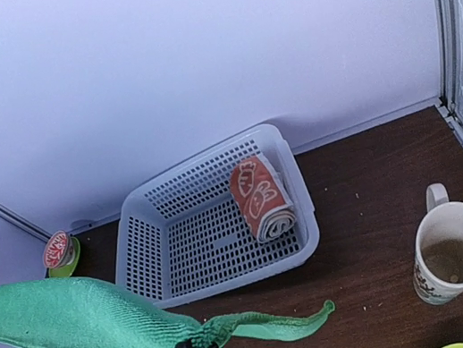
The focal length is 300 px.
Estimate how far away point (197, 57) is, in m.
0.452
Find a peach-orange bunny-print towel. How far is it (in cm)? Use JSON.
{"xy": [261, 196], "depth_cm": 47.9}
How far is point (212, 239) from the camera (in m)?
0.577
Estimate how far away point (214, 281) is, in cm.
52.2
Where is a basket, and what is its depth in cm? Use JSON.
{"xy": [187, 247], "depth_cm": 59.8}
